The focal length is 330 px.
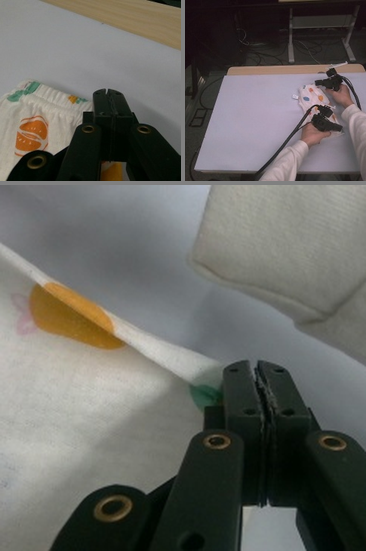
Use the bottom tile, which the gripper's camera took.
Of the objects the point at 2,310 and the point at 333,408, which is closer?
the point at 2,310

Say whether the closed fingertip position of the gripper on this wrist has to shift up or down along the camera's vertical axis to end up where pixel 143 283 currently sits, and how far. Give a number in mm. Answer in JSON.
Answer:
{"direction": "up", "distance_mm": 45}

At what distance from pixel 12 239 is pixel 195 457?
0.369ft

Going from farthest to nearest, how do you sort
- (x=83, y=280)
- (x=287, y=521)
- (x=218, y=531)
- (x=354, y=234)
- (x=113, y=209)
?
1. (x=113, y=209)
2. (x=83, y=280)
3. (x=287, y=521)
4. (x=354, y=234)
5. (x=218, y=531)

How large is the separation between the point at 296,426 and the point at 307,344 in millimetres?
117

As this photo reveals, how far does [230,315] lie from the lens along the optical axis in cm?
16.6

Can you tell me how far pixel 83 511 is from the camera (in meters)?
0.058

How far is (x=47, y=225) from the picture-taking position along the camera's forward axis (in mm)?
140

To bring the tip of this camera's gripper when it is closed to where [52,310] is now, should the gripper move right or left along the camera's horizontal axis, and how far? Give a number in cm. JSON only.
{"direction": "left", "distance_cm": 6.1}

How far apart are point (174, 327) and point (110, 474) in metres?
0.067

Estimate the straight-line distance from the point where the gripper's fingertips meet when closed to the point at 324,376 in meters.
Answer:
0.087

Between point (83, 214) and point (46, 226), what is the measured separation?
1.8 cm

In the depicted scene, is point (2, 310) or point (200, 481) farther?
point (2, 310)

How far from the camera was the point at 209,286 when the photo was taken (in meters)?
0.167

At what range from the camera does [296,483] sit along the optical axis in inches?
3.15

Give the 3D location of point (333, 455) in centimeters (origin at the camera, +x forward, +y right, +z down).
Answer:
(6.5, 3.1, 1.8)

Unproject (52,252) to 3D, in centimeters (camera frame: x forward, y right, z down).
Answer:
(13.6, -5.0, -4.5)

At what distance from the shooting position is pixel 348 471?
2.37 inches

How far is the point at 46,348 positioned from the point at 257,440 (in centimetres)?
6.4

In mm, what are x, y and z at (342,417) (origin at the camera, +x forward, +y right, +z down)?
(172, 88, 27)

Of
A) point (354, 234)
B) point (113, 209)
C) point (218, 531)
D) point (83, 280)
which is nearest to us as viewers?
point (218, 531)

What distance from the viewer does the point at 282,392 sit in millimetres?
89

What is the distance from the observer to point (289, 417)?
0.078m

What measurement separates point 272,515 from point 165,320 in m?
0.087

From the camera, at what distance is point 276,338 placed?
6.87 inches

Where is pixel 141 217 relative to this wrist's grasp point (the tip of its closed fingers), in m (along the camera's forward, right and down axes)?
(0.053, -0.044, -0.081)

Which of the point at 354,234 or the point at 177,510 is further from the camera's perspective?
the point at 354,234
